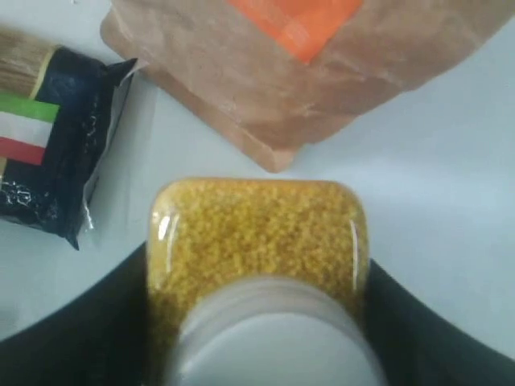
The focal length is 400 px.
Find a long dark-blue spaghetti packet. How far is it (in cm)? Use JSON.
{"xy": [63, 98], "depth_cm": 21.7}
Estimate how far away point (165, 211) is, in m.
0.089
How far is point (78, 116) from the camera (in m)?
0.218
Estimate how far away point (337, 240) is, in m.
0.090
